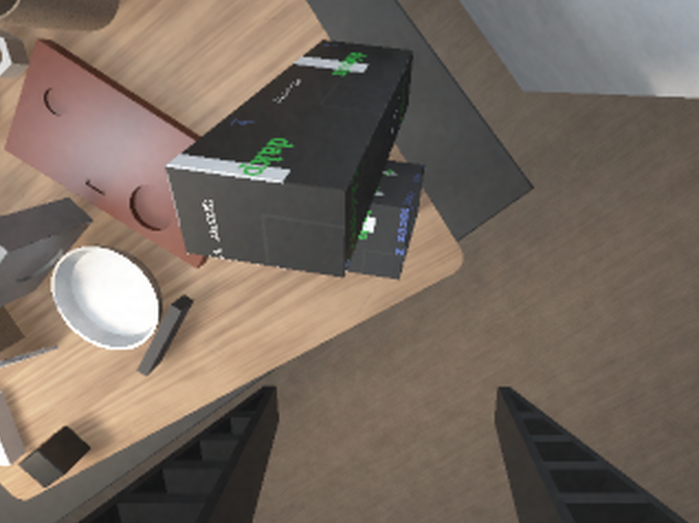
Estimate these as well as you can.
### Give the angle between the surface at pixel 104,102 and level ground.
0°.

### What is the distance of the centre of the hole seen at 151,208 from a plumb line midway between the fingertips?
24 cm.

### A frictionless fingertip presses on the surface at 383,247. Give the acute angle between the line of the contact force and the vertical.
0°.

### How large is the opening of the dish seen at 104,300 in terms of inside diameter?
10 cm.

